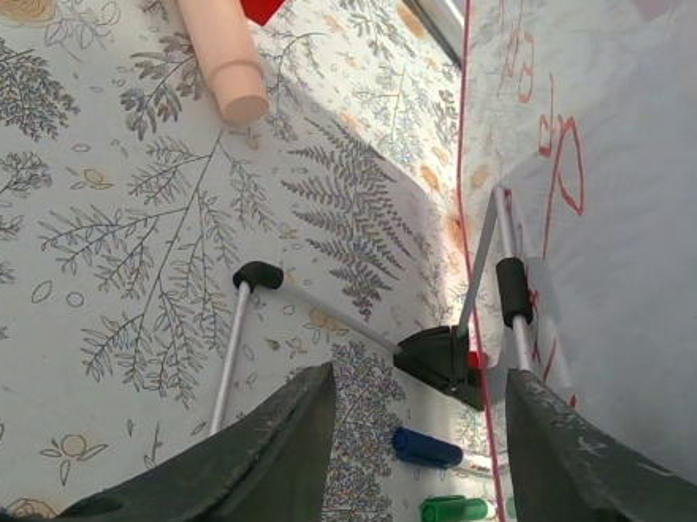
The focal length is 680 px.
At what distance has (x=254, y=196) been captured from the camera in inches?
14.07

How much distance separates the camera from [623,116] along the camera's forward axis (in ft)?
0.503

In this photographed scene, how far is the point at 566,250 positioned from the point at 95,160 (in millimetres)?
204

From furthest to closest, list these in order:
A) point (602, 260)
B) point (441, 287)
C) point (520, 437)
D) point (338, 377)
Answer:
point (441, 287)
point (338, 377)
point (602, 260)
point (520, 437)

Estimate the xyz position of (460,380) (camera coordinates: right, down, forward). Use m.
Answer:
(0.062, 0.066, 0.370)

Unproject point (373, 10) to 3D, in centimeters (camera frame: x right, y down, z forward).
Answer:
(2.4, -22.4, 62.3)

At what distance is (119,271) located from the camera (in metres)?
0.275

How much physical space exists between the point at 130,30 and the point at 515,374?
30.4 centimetres

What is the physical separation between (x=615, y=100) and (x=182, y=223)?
20.5 cm

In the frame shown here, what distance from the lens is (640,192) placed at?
0.458 ft

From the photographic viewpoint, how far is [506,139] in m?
0.277

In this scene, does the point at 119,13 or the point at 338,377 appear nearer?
the point at 338,377

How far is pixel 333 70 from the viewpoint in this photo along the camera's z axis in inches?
19.64

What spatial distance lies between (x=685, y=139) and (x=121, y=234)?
0.738 feet

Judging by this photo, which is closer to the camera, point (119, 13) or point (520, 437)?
point (520, 437)

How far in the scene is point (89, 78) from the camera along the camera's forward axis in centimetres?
32.4

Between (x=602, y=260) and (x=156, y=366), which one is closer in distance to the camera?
(x=602, y=260)

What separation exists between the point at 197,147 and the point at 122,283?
10.1cm

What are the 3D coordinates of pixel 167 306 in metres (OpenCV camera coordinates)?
(-0.071, 0.018, 0.281)

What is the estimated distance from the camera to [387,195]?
45.6 cm

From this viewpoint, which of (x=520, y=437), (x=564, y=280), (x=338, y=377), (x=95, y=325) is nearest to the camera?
(x=520, y=437)

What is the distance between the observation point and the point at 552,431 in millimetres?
98

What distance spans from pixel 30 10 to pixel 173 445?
20.7 centimetres
